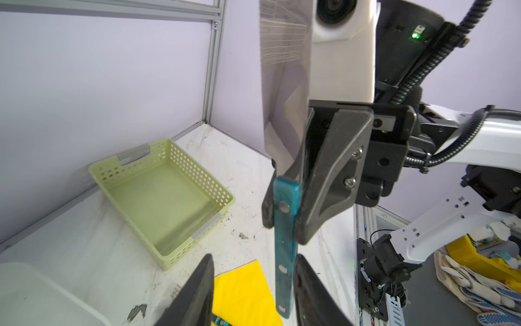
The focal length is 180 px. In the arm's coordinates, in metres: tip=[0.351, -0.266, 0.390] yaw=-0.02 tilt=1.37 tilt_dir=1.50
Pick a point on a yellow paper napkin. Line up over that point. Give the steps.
Yellow paper napkin: at (242, 294)
Where the gripper would land: below the picture
Offset right in the picture ≈ 0.065 m
Offset up in the picture ≈ 0.104 m
Picture right, in the arm's axes = (cos(yaw), sin(yaw)) = (cos(-0.02), sin(-0.02)) = (1.000, -0.020)
Picture up, in the arm's axes = (-sin(yaw), cos(yaw)) = (0.020, 1.000)
Move = offset right · picture right + offset up · picture up = 0.065 · (1.000, -0.020) + 0.104 · (0.020, 1.000) = (0.067, 0.103) m
New position = tip + move = (0.351, -0.266) + (0.067, 0.103) = (0.418, -0.163) m
Distance to move = √(0.067² + 0.103²) = 0.123 m
Already lined up (within 0.02 m)? 0.123 ≥ 0.02, so no
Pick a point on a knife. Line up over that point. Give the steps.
Knife: at (285, 239)
Where the gripper would land: below the picture
Offset right in the picture ≈ 0.014 m
Offset up in the picture ≈ 0.008 m
Picture right, in the arm's axes = (cos(yaw), sin(yaw)) = (cos(-0.02), sin(-0.02)) = (1.000, -0.020)
Picture up, in the arm's axes = (-sin(yaw), cos(yaw)) = (0.020, 1.000)
Move = offset right · picture right + offset up · picture up = 0.014 · (1.000, -0.020) + 0.008 · (0.020, 1.000) = (0.014, 0.008) m
New position = tip + move = (0.351, -0.266) + (0.014, 0.008) = (0.365, -0.258) m
Distance to move = √(0.014² + 0.008²) = 0.016 m
Already lined up (within 0.02 m)? 0.016 < 0.02, so yes
